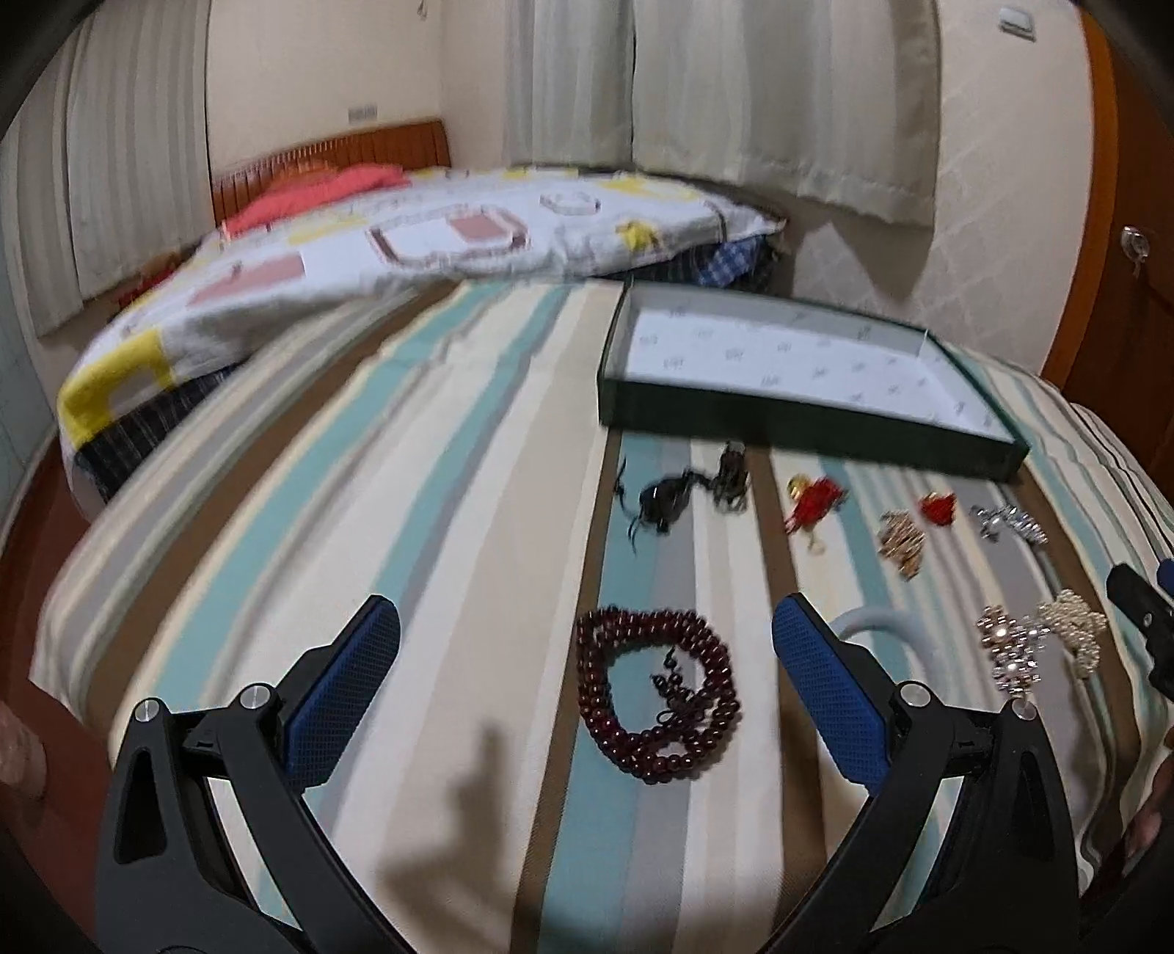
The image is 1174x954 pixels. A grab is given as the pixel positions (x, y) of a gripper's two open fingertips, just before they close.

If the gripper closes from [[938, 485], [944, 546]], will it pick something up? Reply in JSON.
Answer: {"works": true}

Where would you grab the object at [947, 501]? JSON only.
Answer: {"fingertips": [[933, 481], [947, 547]]}

